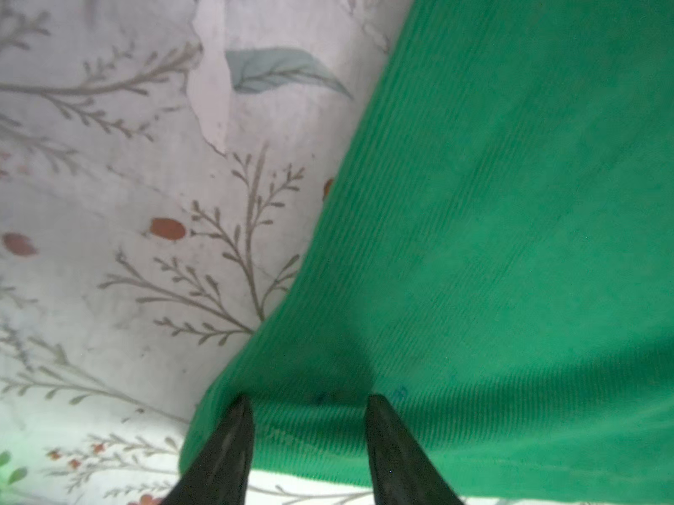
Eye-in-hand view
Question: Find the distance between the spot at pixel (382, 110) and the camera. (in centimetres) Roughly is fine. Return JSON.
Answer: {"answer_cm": 7}

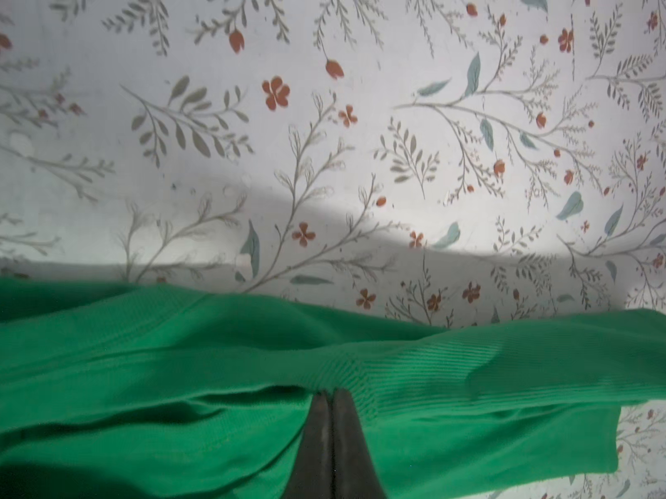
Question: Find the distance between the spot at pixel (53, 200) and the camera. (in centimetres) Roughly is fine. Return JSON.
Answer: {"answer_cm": 14}

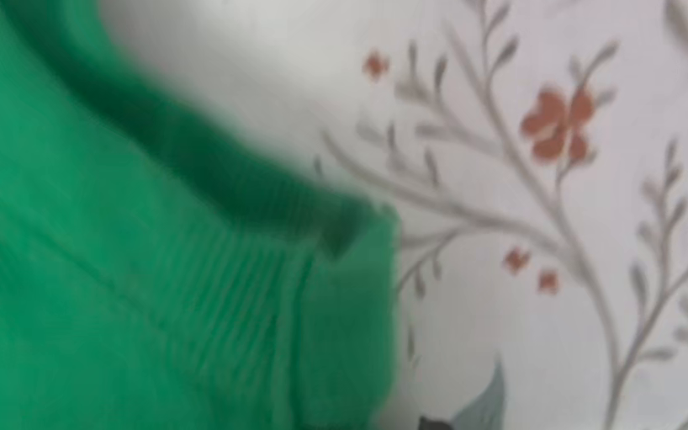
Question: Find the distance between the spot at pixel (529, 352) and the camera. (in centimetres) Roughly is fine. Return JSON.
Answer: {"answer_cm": 10}

